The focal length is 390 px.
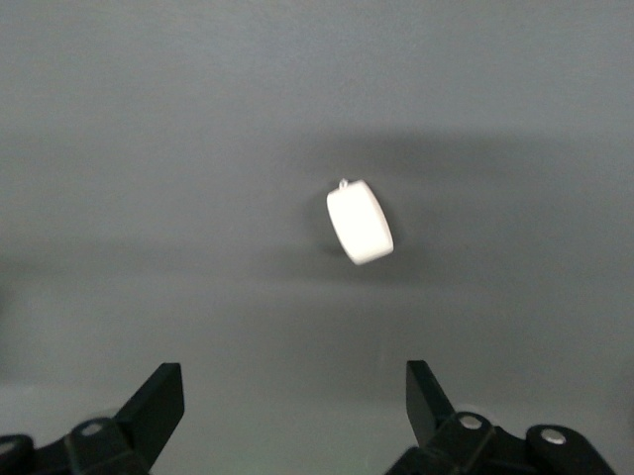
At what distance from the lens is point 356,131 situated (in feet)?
0.972

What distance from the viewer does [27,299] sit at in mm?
365

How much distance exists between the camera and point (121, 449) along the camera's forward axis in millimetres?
96

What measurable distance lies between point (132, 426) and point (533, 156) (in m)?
0.319

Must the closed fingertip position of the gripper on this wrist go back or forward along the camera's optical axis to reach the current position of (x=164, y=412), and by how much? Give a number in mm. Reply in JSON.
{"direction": "back", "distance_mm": 29}

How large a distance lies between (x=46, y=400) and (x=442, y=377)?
432 mm

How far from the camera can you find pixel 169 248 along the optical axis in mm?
341

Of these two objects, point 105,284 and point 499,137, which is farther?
point 105,284

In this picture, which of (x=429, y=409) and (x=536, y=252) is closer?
(x=429, y=409)

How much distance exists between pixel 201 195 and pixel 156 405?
0.218 meters

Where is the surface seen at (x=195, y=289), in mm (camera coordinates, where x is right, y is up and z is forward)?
(-116, -45, 358)

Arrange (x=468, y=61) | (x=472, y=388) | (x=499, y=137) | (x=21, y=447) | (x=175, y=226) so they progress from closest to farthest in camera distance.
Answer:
(x=21, y=447) < (x=468, y=61) < (x=499, y=137) < (x=175, y=226) < (x=472, y=388)

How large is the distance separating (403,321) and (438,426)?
10.34 inches

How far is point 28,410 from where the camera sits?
42.7cm

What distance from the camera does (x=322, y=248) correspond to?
0.339m

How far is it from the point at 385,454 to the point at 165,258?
1.107 feet

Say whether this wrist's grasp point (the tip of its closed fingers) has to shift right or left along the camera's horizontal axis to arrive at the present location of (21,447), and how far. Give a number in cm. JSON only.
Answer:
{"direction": "left", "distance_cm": 6.7}

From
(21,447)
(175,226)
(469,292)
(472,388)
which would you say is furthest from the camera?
(472,388)

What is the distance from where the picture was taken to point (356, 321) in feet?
1.216

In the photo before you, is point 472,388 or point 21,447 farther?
point 472,388

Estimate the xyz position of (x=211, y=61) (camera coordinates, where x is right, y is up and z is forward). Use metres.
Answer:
(-0.079, 0.131, 0.277)

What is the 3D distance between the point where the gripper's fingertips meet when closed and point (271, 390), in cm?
26.7

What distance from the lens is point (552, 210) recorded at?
321mm

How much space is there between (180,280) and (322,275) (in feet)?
0.430

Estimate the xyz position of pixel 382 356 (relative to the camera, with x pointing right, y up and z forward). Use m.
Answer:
(0.064, -0.117, 0.389)

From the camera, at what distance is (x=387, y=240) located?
0.983ft

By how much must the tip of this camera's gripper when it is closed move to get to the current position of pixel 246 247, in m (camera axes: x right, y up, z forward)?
(-0.055, 0.057, 0.175)
